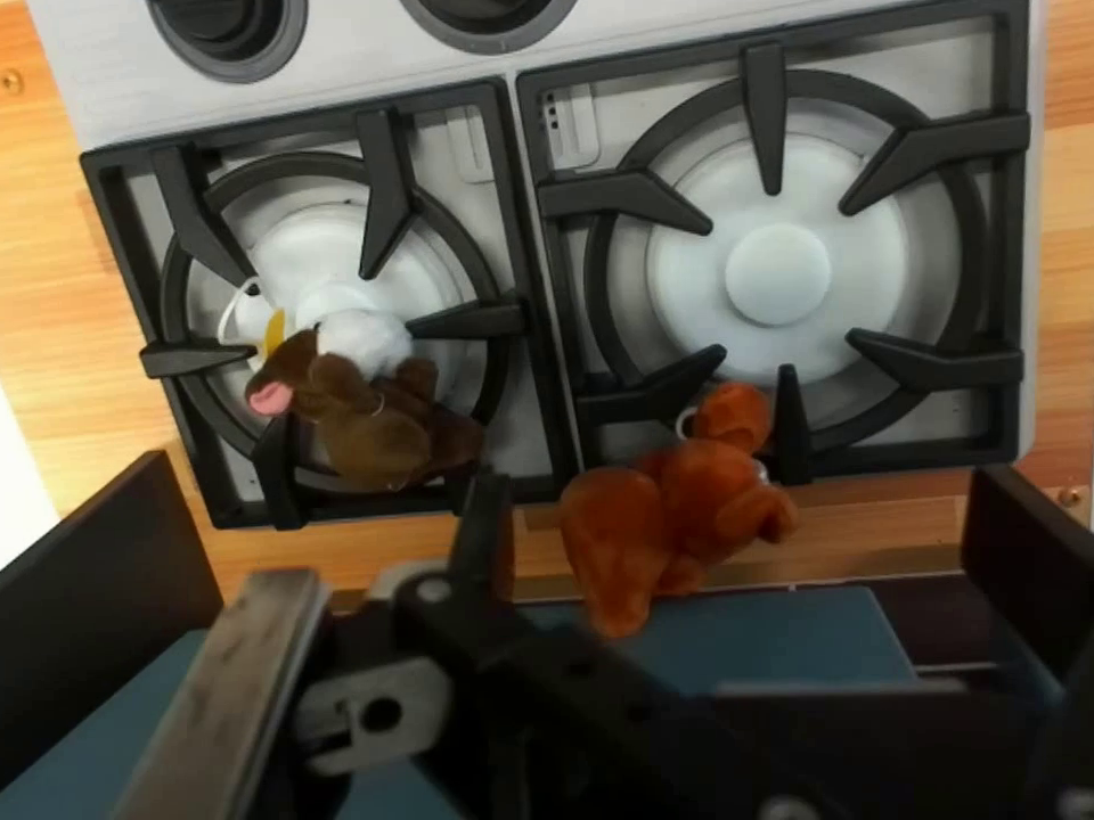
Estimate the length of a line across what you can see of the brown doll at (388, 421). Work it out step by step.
True size ≈ 6.0 cm
Opposite edges: (284, 341), (450, 469)
Size in the image = √((450 − 284)² + (469 − 341)²) = 210 px
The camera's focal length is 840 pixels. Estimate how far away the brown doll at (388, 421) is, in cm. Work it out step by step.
Distance from the camera = focal length × true size / size in the image = 840 × 6.0 / 210 = 24.0 cm
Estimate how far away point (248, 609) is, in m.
0.106
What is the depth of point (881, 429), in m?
0.258
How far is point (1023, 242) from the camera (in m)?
0.238
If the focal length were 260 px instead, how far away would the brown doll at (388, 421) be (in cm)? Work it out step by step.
Distance from the camera = focal length × true size / size in the image = 260 × 6.0 / 210 = 7.4 cm
